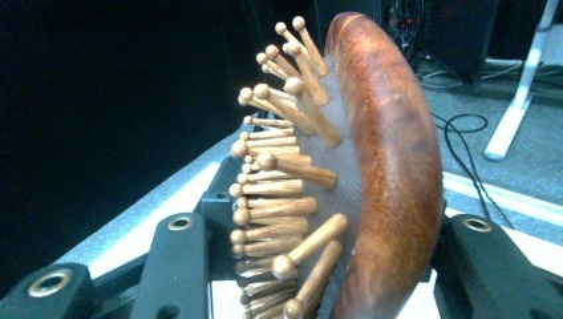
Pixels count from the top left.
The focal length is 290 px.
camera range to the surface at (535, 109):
130.6 cm
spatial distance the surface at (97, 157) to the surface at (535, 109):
182.9 cm
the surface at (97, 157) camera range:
97.7 cm
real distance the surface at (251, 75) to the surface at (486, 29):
103.0 cm
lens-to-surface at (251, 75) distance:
141.4 cm
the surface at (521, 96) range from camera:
125.9 cm
